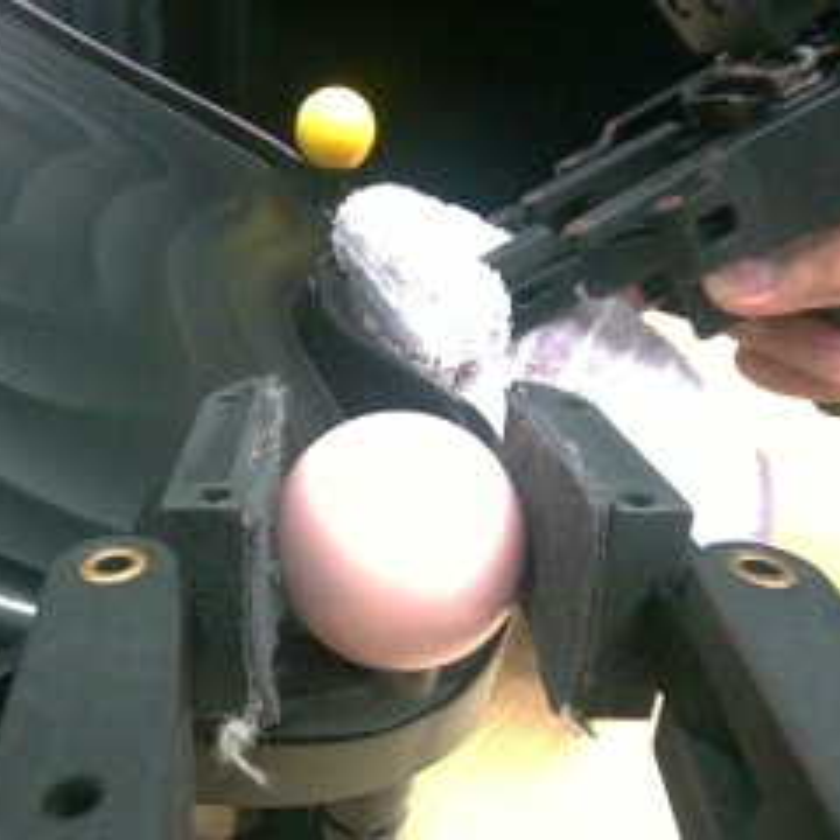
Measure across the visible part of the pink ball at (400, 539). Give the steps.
Actual size: about 3.2 cm
Opposite edges: (400, 414), (400, 670)
Size in pixels = 670 - 414 = 256 px
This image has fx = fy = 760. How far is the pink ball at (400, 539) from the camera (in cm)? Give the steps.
Depth = focal length * actual size / size in pixels = 760 * 3.2 / 256 = 9.5 cm
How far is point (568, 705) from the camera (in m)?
0.080
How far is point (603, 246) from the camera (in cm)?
19.0
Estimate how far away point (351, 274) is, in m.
0.208
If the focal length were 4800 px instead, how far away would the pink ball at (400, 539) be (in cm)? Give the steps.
Depth = focal length * actual size / size in pixels = 4800 * 3.2 / 256 = 60.0 cm
